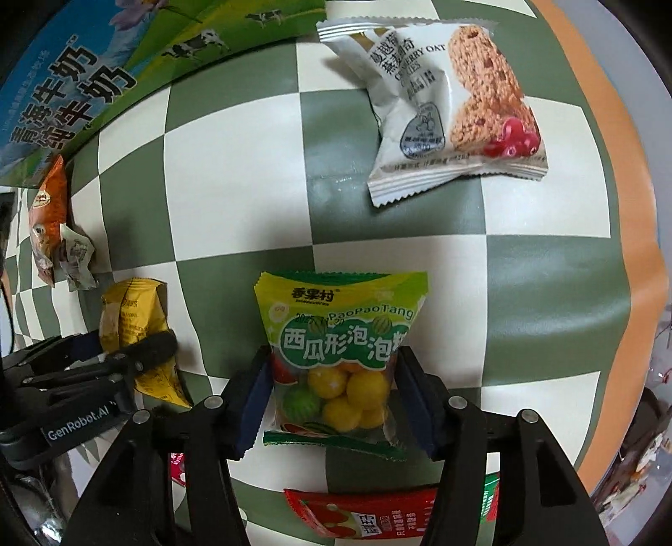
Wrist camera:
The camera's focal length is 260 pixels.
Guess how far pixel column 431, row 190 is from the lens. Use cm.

9.7 centimeters

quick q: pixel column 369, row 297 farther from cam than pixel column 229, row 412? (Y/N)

Y

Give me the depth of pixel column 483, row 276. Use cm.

9.7 centimeters

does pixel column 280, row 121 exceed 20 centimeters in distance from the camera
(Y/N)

N

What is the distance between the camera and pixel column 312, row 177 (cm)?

10.3 centimeters

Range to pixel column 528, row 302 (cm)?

9.3 centimeters

